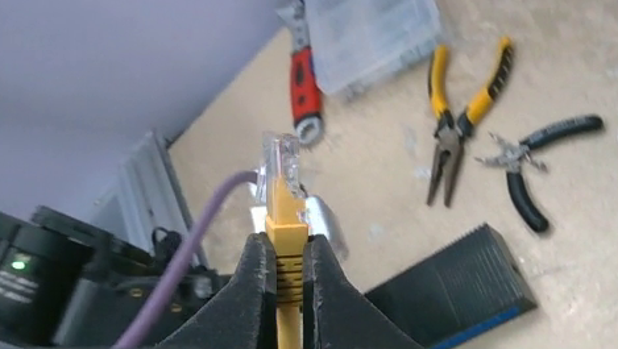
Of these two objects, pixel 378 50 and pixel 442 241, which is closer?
pixel 442 241

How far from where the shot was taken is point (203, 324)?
86 mm

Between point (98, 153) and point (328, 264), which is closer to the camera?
point (328, 264)

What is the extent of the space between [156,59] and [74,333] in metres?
0.534

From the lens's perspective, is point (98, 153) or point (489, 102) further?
point (98, 153)

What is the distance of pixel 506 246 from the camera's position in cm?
43.7

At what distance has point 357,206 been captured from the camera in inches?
21.61

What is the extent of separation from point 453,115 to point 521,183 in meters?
0.102

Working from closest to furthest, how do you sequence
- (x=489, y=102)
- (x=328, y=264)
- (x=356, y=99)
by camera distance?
(x=328, y=264), (x=489, y=102), (x=356, y=99)

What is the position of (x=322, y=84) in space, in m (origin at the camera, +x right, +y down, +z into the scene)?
(0.013, -0.092, 0.593)

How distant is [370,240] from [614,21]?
0.271 meters

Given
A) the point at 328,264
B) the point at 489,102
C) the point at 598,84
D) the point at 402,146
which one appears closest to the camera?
the point at 328,264

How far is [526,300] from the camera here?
1.317 feet

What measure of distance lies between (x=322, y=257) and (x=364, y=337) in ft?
0.134

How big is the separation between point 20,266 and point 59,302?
1.24 inches

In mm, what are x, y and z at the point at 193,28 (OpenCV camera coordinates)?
(-152, -191, 748)

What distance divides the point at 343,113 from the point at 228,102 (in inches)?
7.94

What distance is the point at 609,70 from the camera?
452 millimetres

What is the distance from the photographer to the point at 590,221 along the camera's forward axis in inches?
16.27

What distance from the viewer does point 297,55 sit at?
67.8cm

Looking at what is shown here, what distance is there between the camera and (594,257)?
40.2cm

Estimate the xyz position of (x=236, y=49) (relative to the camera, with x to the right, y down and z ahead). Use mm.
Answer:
(-101, -173, 793)

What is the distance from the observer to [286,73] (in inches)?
27.61
